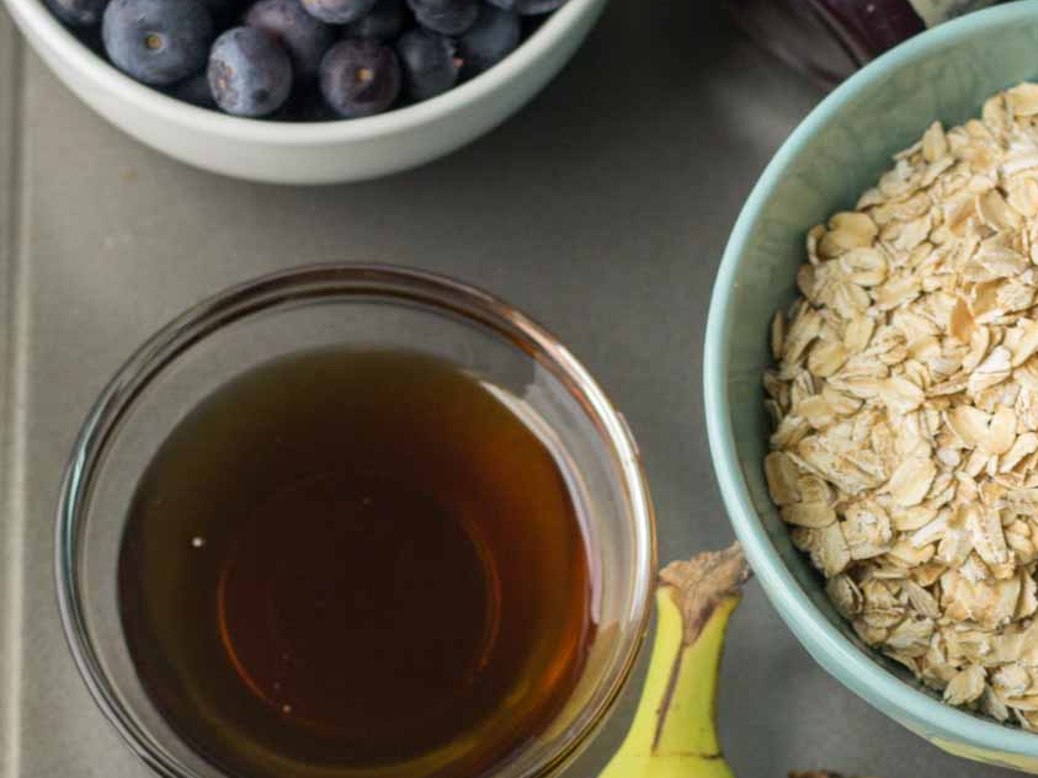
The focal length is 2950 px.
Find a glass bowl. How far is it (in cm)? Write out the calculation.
Pixel: (352, 326)
Edges: (60, 526), (650, 512)
Apparent span = √((650 − 60)² + (526 − 512)²) = 590 px
True span ≈ 10.6 cm
Distance from the camera = focal length × true span ÷ apparent span = 2950 × 10.6 ÷ 590 = 53.0 cm
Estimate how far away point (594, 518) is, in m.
0.536
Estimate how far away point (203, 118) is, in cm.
49.9
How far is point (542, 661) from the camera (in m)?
0.526
